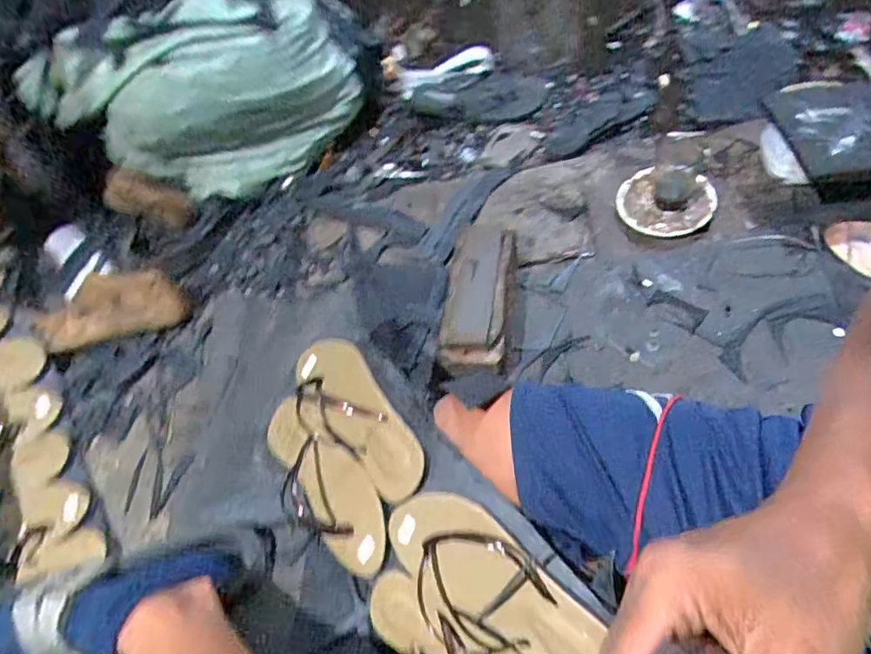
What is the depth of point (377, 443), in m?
0.582
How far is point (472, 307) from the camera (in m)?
0.721
